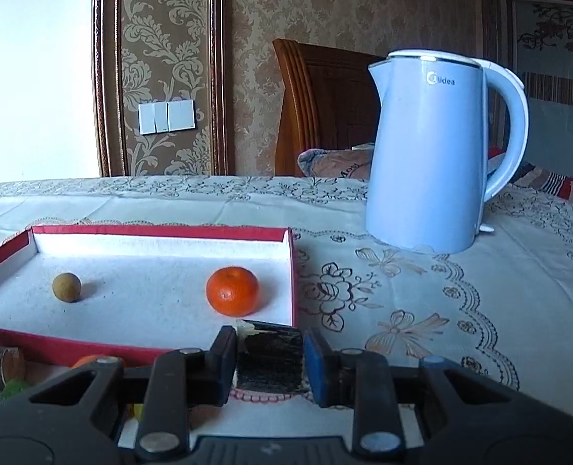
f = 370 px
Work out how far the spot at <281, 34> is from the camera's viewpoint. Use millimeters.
1265 millimeters

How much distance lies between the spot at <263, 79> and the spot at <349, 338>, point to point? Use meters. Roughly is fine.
1.19 meters

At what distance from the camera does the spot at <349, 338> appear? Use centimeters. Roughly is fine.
28 centimeters

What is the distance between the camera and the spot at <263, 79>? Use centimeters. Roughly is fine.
127 centimeters

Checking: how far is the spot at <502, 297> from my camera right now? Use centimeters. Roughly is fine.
33 centimeters

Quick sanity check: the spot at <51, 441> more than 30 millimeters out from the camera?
yes

